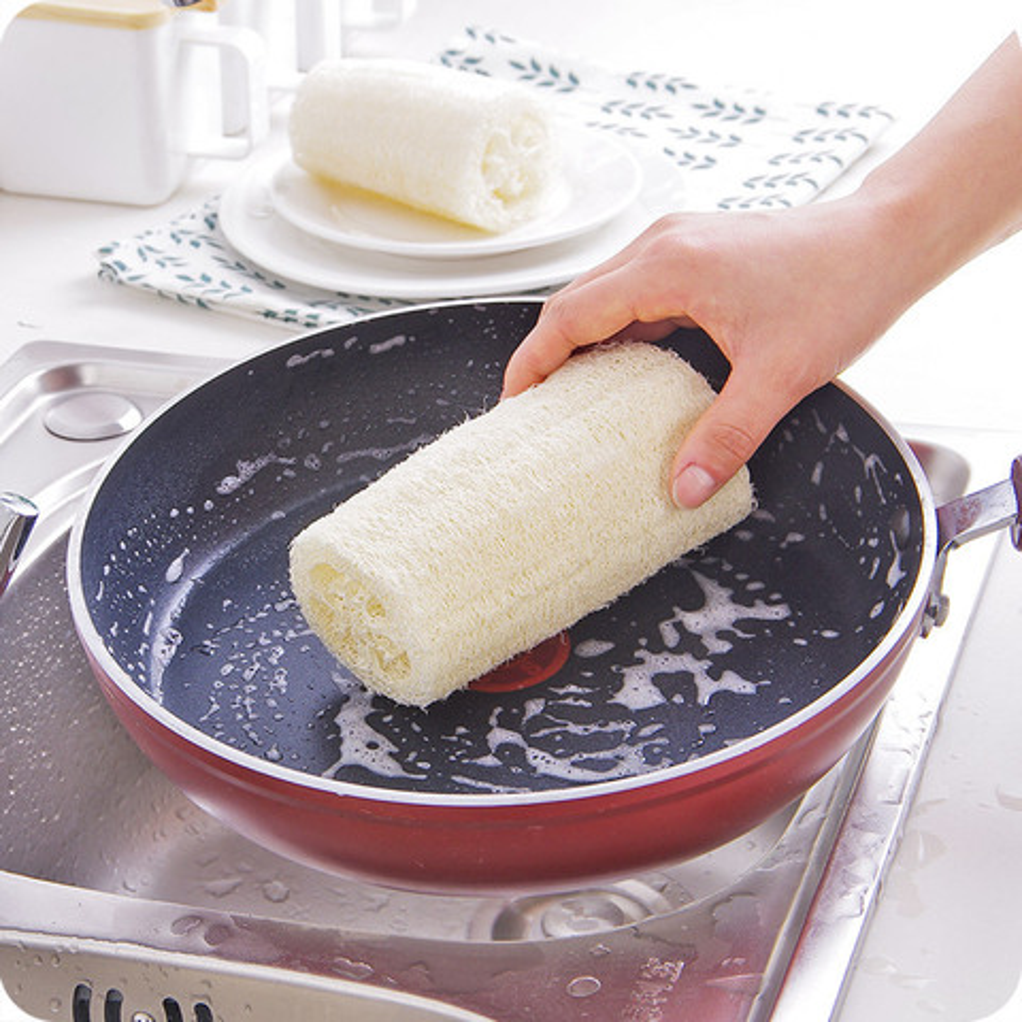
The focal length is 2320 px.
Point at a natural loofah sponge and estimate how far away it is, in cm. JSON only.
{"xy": [509, 526], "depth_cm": 74.5}
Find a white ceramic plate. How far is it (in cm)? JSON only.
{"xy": [424, 275], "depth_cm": 105.6}
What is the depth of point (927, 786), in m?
0.743
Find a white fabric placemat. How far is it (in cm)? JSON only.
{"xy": [603, 99], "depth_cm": 127.5}
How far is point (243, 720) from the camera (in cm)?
75.3
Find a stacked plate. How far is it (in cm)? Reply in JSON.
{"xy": [437, 245], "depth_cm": 104.4}
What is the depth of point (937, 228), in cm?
79.6
